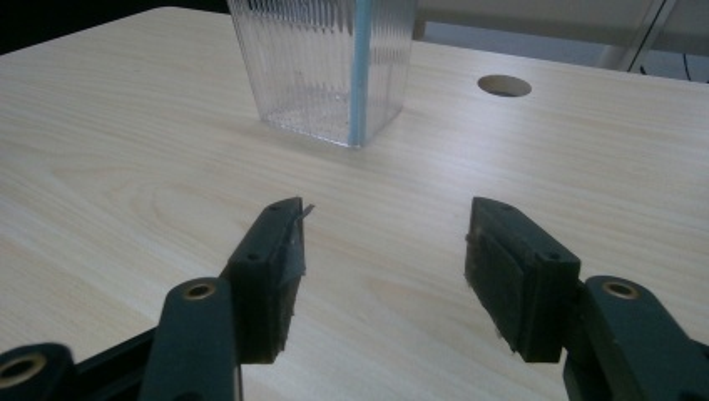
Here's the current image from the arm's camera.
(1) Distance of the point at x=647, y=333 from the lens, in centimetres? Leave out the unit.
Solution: 5.6
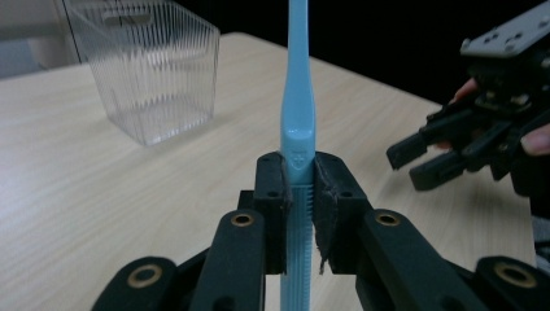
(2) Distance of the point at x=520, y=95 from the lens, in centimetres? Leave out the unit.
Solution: 23.4
